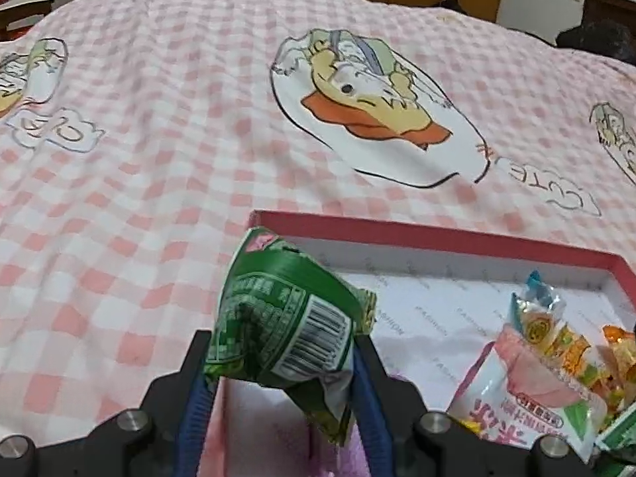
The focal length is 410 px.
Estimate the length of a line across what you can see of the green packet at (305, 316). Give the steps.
Physical size ≈ 3.7 cm
Endpoints: (268, 387), (329, 272)
Size in pixels = √((329 − 268)² + (387 − 272)²) = 130 px
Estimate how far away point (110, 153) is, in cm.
32.7
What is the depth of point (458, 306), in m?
0.223
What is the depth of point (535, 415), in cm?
13.1
